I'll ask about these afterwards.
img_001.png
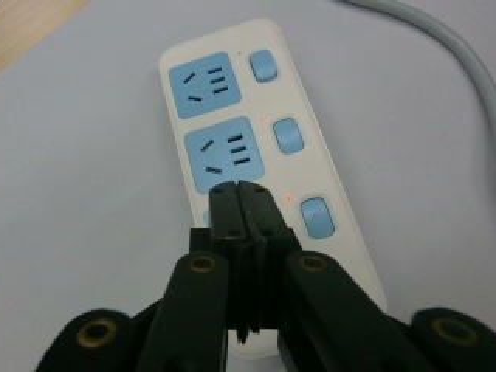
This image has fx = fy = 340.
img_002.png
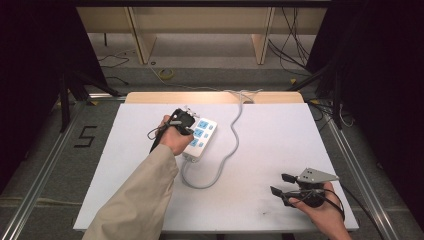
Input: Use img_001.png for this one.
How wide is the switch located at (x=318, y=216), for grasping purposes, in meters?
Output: 0.012 meters
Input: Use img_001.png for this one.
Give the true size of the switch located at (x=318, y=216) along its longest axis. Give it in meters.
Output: 0.018 meters
